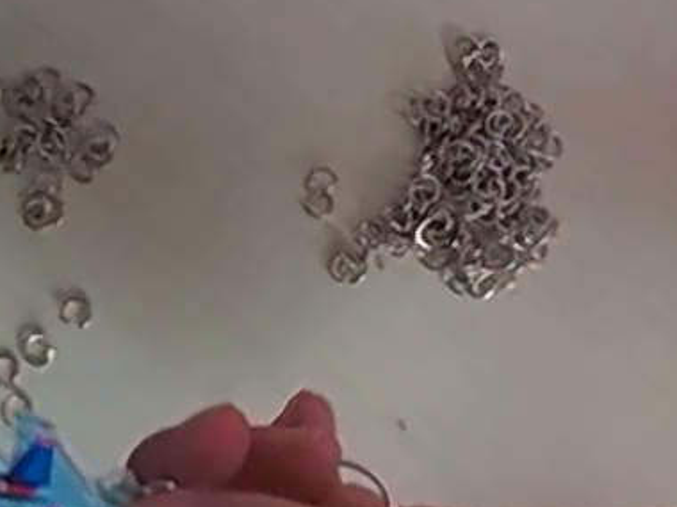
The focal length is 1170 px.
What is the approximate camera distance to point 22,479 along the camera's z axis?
0.205 m

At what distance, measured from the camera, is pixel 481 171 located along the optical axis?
0.277 m

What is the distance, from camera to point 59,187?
28.4cm

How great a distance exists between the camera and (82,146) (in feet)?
0.939

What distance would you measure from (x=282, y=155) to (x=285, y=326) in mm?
42

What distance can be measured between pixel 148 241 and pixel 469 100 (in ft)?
0.279

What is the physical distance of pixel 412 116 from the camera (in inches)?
11.22

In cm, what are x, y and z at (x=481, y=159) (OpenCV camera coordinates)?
(3.4, -2.2, 27.7)

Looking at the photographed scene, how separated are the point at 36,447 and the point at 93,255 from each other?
0.272 ft

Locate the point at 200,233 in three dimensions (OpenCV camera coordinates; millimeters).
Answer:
(-33, -5, 284)

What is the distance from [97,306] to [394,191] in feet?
0.251

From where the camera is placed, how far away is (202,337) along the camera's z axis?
0.934ft

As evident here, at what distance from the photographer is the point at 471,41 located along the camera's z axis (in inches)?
11.25

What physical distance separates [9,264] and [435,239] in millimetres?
103

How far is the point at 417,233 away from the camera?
0.278m

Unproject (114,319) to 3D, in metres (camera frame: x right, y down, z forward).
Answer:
(-0.053, 0.016, 0.279)

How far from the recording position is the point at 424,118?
28.4 centimetres

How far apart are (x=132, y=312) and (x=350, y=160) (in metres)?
0.064
